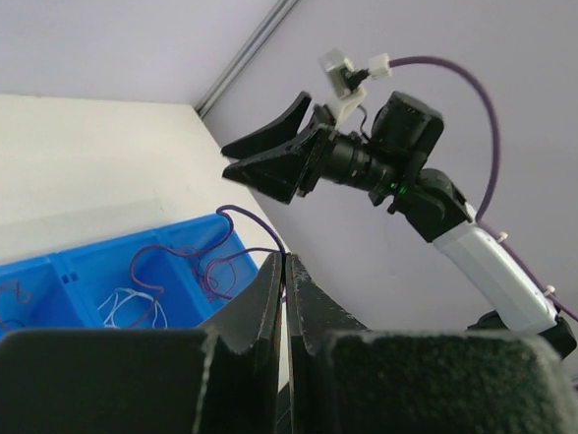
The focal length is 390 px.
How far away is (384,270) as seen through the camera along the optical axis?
932 mm

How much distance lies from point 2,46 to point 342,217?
735mm

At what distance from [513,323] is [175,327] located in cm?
47.0

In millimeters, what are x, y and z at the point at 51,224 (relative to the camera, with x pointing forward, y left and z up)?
(590, 367, -12)

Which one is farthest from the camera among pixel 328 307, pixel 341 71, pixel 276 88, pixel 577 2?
pixel 276 88

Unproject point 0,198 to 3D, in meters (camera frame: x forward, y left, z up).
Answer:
(0.560, 0.425, 0.028)

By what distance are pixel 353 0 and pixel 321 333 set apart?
928 mm

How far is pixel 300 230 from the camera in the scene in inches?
40.15

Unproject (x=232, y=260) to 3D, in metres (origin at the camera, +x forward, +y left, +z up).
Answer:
(0.706, 0.103, -0.079)

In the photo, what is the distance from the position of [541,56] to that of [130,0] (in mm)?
748

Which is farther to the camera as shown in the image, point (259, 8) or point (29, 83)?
point (259, 8)

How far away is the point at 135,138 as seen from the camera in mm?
829

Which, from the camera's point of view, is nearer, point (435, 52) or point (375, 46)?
point (435, 52)

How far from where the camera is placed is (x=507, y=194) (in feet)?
2.554

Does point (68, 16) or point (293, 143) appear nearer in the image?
point (293, 143)

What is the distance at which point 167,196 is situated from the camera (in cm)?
79.8

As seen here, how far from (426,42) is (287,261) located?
2.659ft

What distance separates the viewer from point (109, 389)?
30 millimetres

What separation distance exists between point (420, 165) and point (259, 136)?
0.190 m

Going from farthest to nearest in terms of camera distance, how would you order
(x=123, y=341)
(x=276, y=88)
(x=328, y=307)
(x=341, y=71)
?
(x=276, y=88)
(x=341, y=71)
(x=328, y=307)
(x=123, y=341)

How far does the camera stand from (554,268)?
0.766 meters

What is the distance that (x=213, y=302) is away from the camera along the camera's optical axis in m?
0.718

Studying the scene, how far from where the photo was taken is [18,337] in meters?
0.033
